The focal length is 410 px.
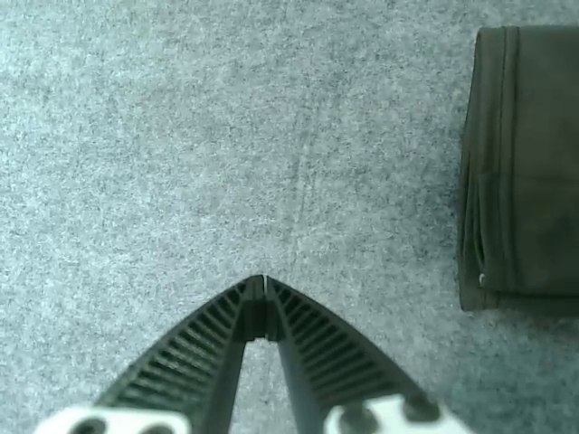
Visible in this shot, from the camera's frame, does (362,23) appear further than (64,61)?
No

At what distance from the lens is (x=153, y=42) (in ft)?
1.016

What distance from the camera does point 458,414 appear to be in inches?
9.25

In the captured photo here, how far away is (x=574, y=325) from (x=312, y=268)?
0.503 ft

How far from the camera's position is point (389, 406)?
0.078 meters

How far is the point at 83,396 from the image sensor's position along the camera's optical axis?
290 millimetres

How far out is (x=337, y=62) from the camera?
10.84 inches

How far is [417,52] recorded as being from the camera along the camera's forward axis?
0.876 ft

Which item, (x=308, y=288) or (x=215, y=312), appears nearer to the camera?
(x=215, y=312)

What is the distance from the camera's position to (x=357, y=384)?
85mm

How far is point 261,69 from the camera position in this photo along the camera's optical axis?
0.287 meters

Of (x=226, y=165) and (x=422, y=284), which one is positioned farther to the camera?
(x=226, y=165)

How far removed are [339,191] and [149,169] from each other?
0.139 metres

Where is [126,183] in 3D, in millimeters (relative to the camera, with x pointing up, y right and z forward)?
(26, -119, 301)

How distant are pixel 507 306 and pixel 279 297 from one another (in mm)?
175

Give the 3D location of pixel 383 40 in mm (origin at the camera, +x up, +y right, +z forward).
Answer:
(118, 64, 273)

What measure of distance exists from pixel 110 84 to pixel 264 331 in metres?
0.264
